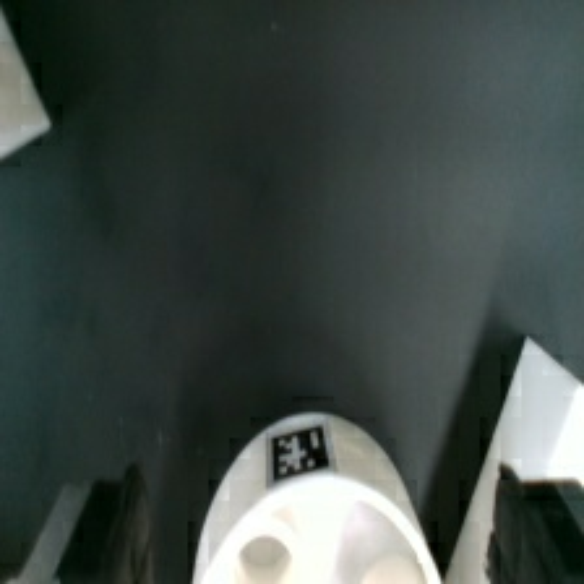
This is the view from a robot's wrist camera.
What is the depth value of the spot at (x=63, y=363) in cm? about 15.7 cm
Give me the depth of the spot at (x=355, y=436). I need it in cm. about 16.5 cm
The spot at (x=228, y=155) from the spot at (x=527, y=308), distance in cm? about 12.6 cm
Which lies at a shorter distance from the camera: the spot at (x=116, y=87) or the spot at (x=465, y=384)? the spot at (x=116, y=87)
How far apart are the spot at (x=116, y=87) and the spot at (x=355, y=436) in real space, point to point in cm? about 11.5 cm
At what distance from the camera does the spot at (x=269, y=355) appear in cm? about 16.3 cm
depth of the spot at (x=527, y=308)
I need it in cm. about 17.0 cm
